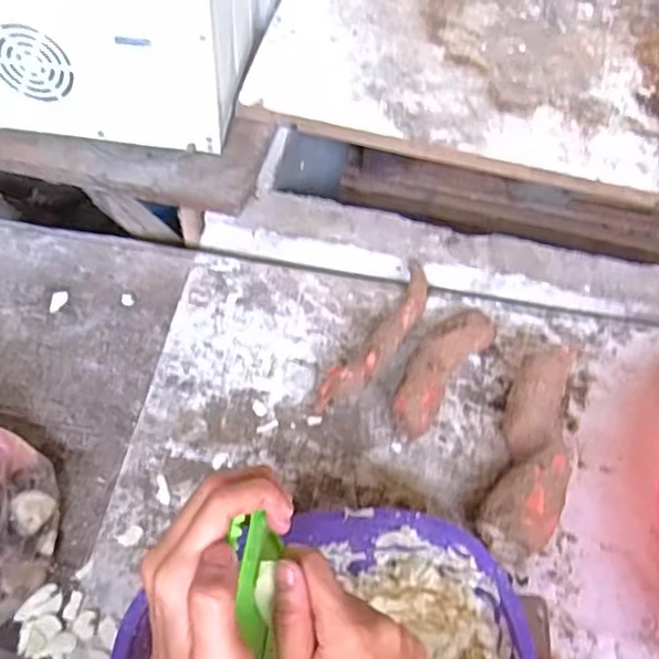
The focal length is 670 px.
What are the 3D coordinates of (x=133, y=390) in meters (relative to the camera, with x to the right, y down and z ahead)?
(-0.203, 0.063, 0.689)

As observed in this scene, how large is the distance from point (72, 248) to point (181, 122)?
8.05 inches

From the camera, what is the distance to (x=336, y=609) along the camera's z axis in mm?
355

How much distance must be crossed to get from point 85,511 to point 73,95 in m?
0.501

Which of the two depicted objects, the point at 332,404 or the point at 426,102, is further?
the point at 426,102

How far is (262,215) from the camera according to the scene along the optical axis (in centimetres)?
83.0

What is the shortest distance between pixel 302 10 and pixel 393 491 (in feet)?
2.514

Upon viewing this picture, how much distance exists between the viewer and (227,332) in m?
0.741

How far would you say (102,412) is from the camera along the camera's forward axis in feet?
2.209

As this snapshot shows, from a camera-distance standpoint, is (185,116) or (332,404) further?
(185,116)

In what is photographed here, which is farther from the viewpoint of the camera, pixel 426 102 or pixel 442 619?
pixel 426 102

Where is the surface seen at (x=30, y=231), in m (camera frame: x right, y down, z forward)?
(-0.365, -0.119, 0.813)

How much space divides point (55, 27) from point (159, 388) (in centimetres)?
42.5

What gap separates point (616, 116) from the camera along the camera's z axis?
0.973m

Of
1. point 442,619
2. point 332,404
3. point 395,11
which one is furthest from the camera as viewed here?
point 395,11

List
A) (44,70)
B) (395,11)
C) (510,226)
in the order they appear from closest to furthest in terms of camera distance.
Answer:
(44,70) < (395,11) < (510,226)

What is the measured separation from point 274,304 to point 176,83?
0.937 ft

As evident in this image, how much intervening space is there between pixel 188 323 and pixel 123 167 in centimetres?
24.0

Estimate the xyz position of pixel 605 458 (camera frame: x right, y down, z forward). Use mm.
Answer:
(287, 134, 693)

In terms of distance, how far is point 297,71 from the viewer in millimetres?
942

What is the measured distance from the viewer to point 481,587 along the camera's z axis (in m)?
0.542

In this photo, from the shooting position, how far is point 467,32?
1065 millimetres

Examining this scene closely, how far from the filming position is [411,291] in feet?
2.554
